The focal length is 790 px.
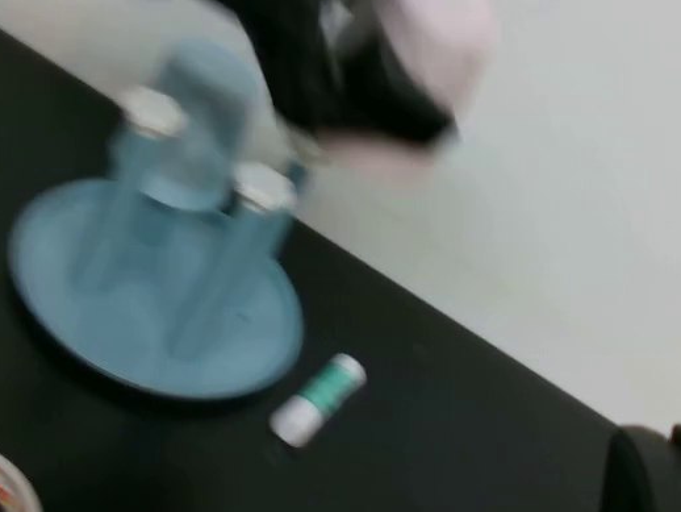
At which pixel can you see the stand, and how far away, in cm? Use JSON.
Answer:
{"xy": [151, 292], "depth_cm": 48.7}

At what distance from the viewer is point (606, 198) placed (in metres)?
0.55

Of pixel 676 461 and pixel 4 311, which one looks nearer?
pixel 676 461

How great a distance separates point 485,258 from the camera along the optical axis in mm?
600

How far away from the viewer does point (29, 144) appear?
1.735 ft

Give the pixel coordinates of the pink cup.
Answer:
(435, 44)

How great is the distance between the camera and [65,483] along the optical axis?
0.38 meters

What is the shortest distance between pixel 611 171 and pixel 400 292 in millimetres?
183

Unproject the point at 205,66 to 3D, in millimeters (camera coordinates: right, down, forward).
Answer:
(-75, -106, 444)

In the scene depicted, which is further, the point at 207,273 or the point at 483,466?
the point at 483,466

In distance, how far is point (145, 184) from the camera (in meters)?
0.45

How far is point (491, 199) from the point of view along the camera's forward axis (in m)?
0.57

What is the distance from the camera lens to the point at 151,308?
478 mm

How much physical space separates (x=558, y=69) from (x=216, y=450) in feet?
1.03

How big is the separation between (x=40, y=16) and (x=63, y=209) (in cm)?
18.7

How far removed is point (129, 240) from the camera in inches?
19.95

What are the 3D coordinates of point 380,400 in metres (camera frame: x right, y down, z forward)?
(0.027, 0.097, 0.529)

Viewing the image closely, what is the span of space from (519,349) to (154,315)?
304 mm
